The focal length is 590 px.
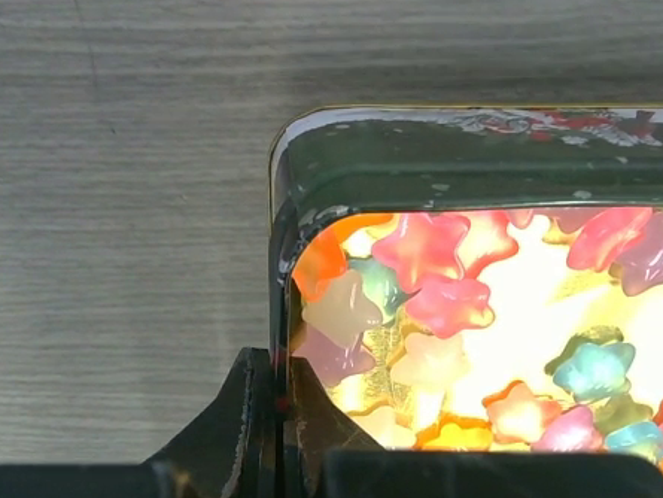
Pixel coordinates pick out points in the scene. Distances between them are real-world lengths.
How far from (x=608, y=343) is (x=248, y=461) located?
128 millimetres

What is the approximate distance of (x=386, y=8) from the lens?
0.178 metres

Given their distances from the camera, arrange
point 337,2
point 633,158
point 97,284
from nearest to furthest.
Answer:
point 633,158 < point 337,2 < point 97,284

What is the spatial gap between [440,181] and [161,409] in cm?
14.7

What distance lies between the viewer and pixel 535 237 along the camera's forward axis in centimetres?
15.4

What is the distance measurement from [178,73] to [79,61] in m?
0.030

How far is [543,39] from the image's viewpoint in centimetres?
18.4

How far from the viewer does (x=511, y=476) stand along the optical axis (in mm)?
34

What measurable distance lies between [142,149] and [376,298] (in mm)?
91

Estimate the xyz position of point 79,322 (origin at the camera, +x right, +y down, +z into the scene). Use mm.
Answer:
(-90, 26, 201)

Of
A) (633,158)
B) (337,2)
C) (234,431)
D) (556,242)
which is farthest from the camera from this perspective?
(337,2)

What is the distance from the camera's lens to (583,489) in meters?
0.033

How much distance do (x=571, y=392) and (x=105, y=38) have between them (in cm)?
17.3

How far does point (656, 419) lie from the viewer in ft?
0.594

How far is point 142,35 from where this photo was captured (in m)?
0.175

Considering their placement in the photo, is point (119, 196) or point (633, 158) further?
point (119, 196)

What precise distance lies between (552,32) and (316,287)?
4.23 inches

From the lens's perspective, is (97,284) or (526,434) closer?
(526,434)

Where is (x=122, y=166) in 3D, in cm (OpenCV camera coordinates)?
(-6.7, -2.6, 18.6)

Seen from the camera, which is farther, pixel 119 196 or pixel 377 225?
pixel 119 196

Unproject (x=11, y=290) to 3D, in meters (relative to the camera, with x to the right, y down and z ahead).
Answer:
(-0.112, 0.014, 0.195)

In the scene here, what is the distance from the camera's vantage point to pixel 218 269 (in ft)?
0.652

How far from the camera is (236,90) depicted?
18.1cm
